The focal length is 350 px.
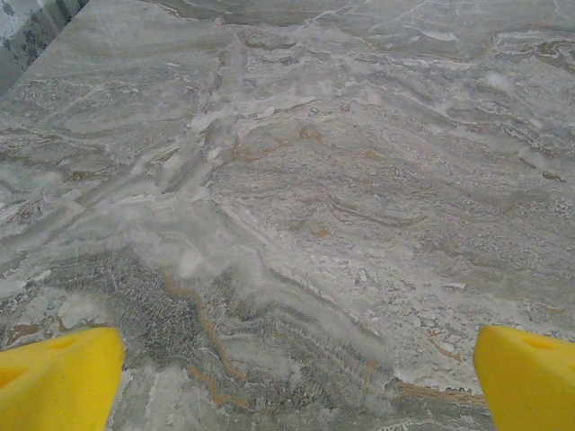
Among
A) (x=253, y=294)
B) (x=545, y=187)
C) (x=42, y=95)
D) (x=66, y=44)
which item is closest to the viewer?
(x=253, y=294)

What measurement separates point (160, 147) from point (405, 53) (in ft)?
0.646

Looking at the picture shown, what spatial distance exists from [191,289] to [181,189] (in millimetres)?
64

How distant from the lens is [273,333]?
0.494 feet

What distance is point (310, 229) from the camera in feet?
0.594

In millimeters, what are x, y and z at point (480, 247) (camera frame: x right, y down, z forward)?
(91, 15, 170)

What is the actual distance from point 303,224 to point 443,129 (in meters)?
0.112

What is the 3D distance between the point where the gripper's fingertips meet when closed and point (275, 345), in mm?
59

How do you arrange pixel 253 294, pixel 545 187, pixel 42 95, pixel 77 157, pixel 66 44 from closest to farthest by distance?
pixel 253 294 < pixel 545 187 < pixel 77 157 < pixel 42 95 < pixel 66 44

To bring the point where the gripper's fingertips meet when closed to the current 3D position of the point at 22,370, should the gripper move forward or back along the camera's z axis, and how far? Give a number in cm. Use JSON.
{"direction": "back", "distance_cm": 2.3}

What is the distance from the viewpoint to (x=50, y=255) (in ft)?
0.591

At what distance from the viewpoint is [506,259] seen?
16.5 centimetres

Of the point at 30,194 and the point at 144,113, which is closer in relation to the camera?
the point at 30,194

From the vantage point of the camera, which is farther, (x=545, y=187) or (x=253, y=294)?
(x=545, y=187)

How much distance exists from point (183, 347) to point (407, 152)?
16.0 centimetres

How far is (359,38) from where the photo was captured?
0.288 m

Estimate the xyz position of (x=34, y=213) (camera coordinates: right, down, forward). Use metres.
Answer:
(-0.145, -0.002, 0.197)

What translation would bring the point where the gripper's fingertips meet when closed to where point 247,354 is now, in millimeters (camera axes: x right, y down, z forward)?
(-20, 22, 53)

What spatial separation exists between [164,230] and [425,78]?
0.205 meters

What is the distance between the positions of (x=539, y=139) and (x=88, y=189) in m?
0.270

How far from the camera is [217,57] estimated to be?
283 mm

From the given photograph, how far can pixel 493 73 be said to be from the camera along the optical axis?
0.251m

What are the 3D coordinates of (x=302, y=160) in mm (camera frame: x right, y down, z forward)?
(6, -33, 210)

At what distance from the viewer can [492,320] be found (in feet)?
0.488

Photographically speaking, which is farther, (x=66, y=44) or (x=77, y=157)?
(x=66, y=44)

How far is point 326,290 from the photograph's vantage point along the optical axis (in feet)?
0.528

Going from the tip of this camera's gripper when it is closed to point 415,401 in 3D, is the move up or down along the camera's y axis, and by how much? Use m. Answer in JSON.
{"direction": "down", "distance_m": 0.035}
